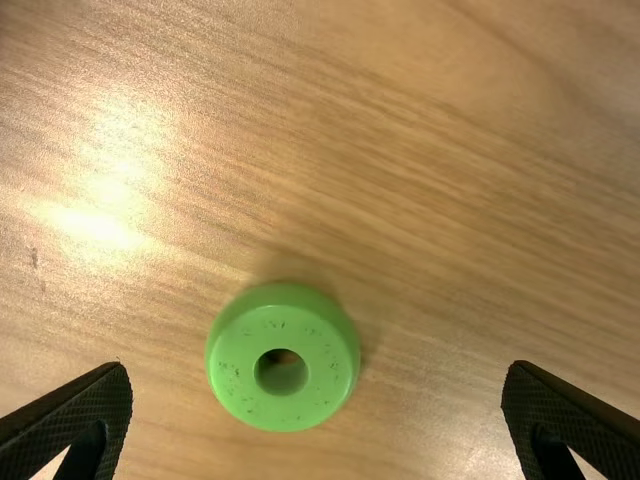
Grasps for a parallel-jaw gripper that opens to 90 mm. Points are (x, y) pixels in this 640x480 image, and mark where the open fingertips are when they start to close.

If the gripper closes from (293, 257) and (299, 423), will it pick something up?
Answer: Yes

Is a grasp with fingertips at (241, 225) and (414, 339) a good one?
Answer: No

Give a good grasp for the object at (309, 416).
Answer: [[179, 328], [385, 359]]

